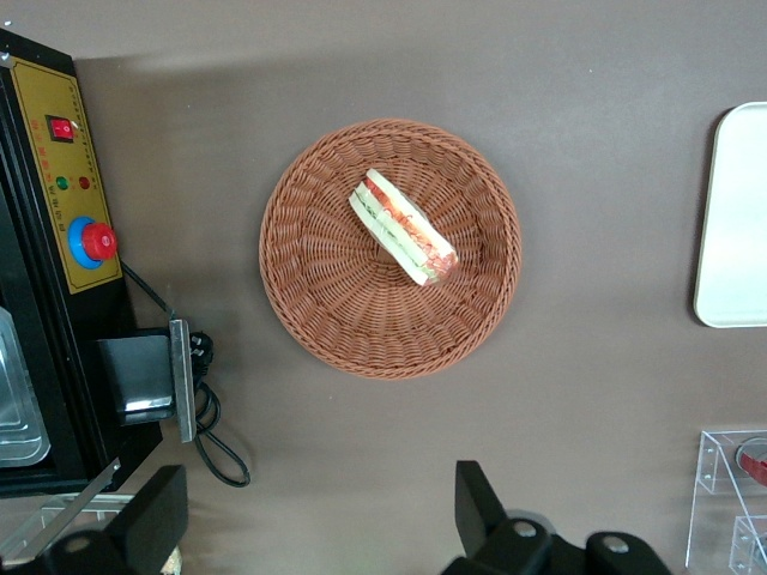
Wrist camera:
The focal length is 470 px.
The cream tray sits 55.1 cm from the camera.
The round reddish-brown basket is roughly 29.1 cm across.
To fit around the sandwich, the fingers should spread 5.2 cm.
